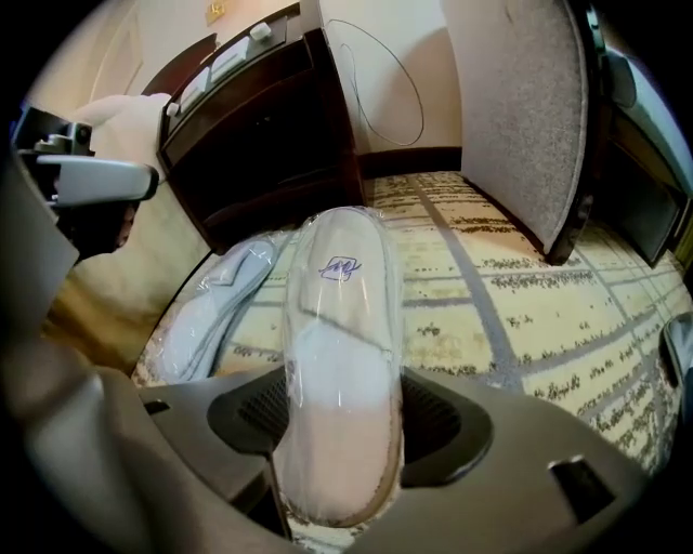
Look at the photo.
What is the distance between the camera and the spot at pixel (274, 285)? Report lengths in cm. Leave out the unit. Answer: 27.3
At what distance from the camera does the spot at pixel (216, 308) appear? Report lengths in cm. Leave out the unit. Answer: 20.0
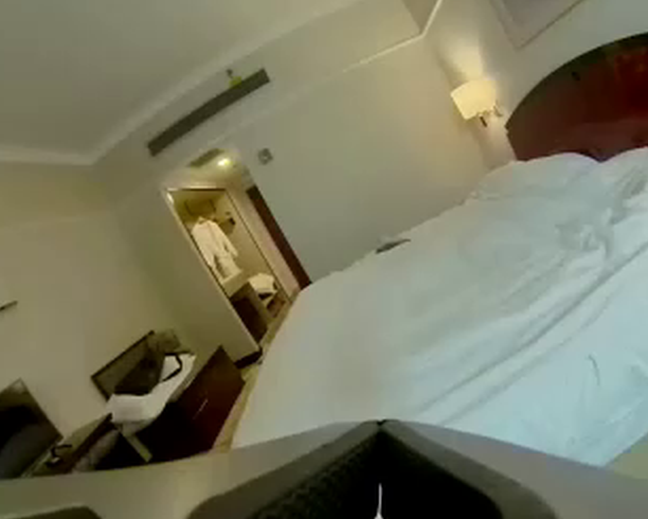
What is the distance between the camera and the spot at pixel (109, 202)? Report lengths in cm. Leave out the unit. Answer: 353.7
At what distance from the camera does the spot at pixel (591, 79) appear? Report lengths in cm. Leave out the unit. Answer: 114.9
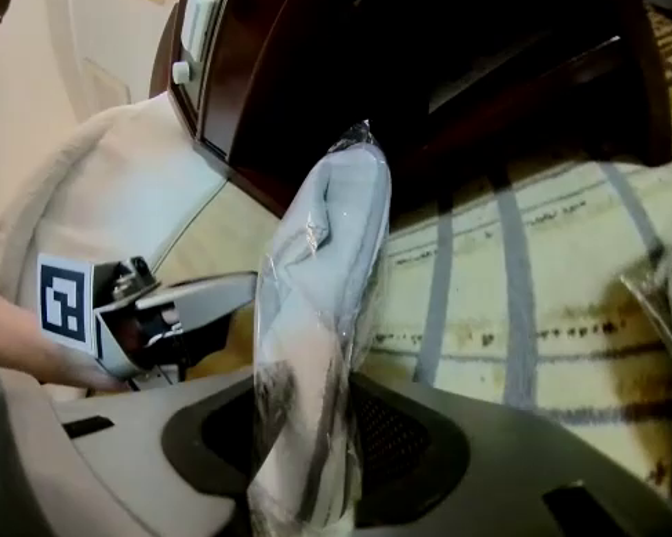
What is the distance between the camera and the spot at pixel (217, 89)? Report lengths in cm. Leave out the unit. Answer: 17.8
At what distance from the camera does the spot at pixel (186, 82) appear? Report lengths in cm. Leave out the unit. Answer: 18.6
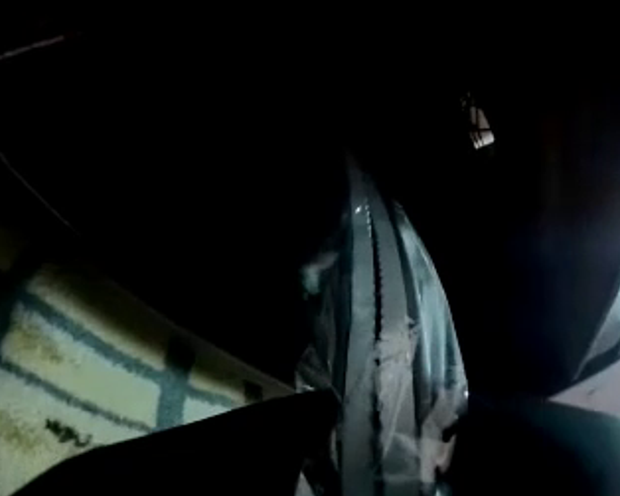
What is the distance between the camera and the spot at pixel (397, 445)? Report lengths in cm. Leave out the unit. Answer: 8.7
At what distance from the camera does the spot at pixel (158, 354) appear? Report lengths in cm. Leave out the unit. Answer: 20.7
